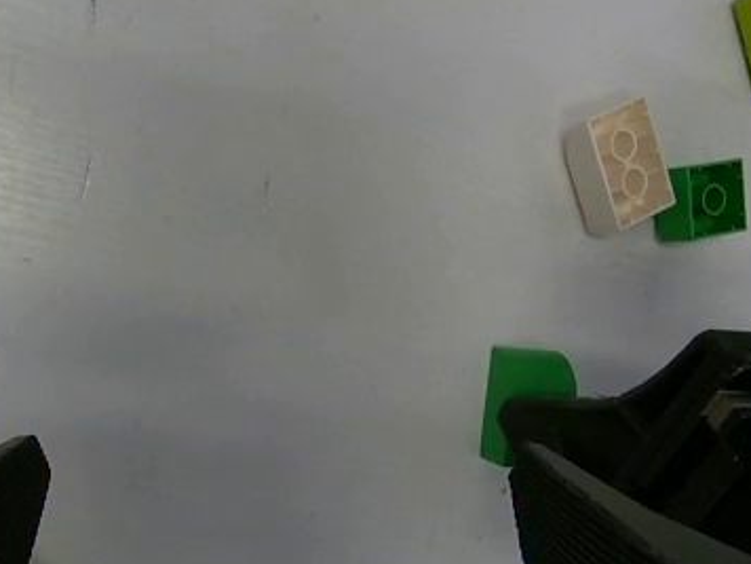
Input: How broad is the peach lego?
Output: 3.7cm
